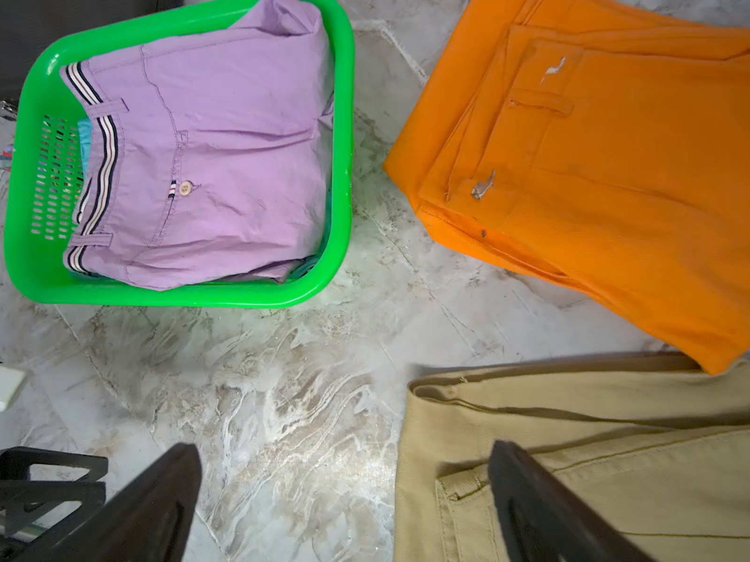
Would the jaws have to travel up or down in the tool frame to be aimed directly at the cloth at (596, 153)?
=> up
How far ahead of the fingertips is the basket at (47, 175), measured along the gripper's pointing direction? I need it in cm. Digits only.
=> 29.0
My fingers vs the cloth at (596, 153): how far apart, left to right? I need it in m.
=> 0.211 to the right
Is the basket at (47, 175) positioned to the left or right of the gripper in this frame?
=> left
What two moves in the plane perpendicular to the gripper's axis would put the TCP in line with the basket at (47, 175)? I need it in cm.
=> 33.0 to the left, 2.8 up
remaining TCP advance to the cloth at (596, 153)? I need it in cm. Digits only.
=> 22.6
